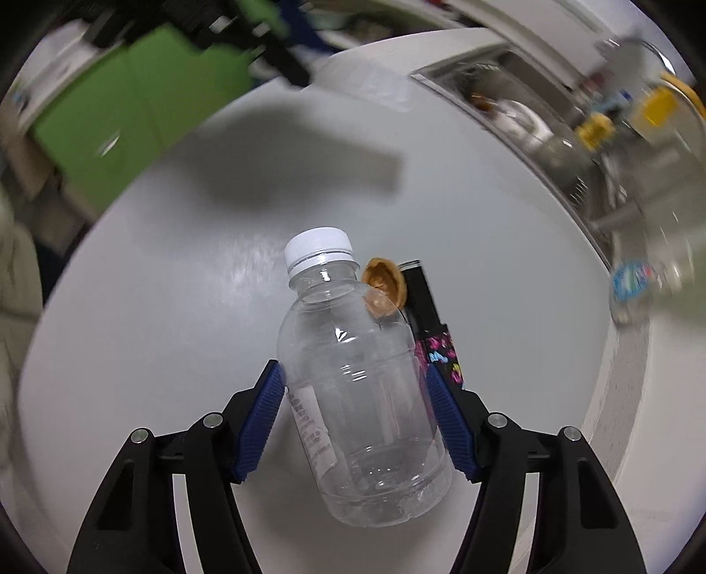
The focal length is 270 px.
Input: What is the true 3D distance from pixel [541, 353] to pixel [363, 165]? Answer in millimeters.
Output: Best guess: 227 millimeters.
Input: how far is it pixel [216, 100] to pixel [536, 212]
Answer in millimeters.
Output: The distance is about 1426 millimeters.
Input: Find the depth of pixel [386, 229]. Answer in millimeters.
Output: 191 millimeters from the camera.
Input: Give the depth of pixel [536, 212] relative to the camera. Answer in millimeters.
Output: It's 240 millimeters away.
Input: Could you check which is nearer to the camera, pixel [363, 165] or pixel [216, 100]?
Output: Pixel [363, 165], by the look of it.
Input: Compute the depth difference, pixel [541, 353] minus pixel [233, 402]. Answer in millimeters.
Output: 117 millimeters more distance.
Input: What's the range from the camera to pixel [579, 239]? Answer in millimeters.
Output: It's 256 millimeters away.
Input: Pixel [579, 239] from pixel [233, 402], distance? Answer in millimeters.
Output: Straight line: 392 millimeters.
